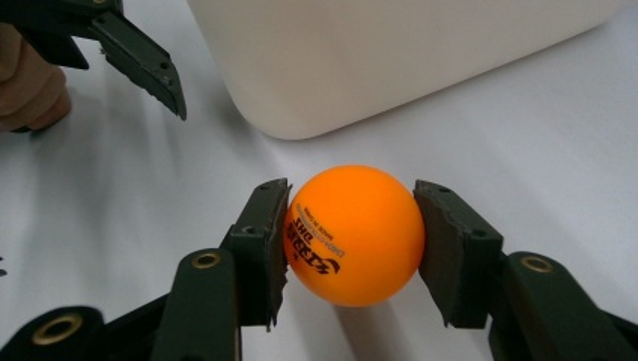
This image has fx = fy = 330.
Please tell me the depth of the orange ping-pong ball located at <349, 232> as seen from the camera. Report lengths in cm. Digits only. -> 6.9
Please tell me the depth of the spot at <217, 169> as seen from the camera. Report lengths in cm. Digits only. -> 17.2
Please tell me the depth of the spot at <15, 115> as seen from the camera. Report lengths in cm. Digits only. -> 16.4
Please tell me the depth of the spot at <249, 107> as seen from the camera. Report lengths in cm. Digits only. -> 14.9
